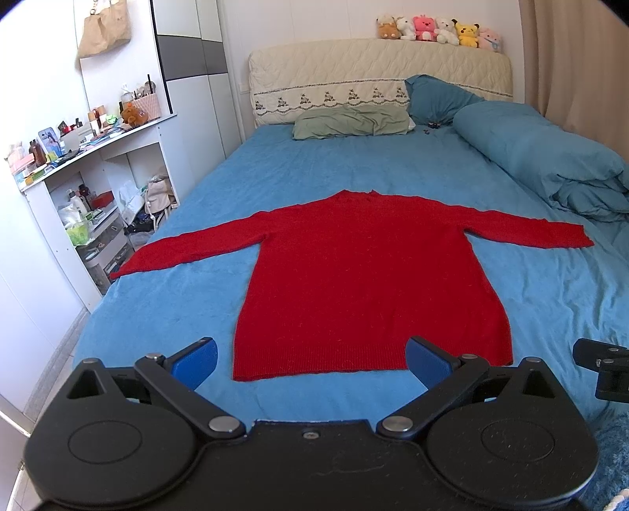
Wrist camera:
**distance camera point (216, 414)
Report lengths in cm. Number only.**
6.4

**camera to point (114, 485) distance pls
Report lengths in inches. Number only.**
1.3

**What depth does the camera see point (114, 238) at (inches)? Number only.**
43.9

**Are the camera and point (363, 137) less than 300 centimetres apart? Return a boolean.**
True

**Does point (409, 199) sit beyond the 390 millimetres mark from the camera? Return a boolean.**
True

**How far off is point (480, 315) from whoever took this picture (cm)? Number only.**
41.2

